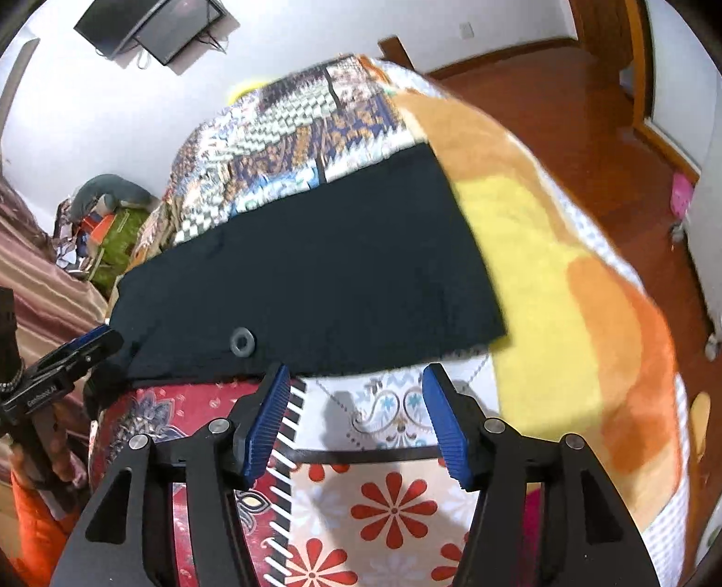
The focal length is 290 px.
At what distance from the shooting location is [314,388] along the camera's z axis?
0.147 m

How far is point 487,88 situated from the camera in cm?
109.6

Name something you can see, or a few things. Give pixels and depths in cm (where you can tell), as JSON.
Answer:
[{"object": "button", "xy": [242, 340], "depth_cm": 16.2}, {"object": "wooden floor", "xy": [572, 109]}]

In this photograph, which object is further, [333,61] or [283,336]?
[333,61]

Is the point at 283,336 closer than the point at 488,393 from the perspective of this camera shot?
No

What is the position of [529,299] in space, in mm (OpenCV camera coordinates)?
(94, 3, 142)

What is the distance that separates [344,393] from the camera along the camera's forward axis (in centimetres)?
14.1

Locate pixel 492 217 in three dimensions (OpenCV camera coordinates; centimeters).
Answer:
(9.1, -5.3, 18.1)

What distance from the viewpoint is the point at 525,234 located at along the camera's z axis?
0.552 feet

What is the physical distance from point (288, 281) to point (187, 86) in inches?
62.92

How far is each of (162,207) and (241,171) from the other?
0.718ft

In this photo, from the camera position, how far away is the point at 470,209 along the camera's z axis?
0.620 feet

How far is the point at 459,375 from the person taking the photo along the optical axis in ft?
0.439

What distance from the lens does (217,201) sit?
385 millimetres

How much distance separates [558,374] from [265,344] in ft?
0.541

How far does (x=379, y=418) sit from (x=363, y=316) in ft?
0.183

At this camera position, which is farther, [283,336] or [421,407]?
[283,336]

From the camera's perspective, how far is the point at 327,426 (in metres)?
0.129
